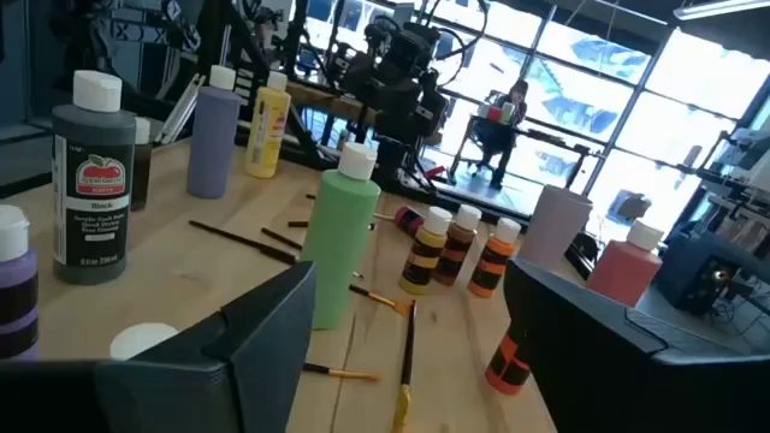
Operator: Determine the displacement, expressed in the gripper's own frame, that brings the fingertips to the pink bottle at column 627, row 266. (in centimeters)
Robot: 22.6 to the right, 12.6 down, 24.0 forward
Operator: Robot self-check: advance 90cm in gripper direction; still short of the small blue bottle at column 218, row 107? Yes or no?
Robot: no
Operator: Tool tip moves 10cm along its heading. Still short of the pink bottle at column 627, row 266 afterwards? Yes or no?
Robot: yes
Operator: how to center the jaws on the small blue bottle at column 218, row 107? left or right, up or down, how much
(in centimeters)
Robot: 20.7 to the left, 1.0 up
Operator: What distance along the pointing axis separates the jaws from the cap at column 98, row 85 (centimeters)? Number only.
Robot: 18.1
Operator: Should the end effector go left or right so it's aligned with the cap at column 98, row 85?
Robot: left
